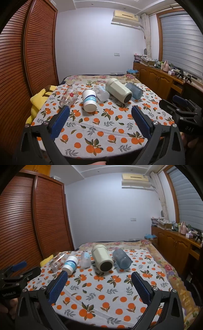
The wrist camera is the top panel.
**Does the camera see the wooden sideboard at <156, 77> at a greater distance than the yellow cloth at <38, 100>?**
yes

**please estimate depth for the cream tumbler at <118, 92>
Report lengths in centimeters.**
It's 35.5cm away.

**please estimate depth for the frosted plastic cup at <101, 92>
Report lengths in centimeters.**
It's about 36.4cm away.

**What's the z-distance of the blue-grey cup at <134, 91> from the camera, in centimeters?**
I'd say 38.7cm.

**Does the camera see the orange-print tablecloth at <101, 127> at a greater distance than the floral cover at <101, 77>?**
no

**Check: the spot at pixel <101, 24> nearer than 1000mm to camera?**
no

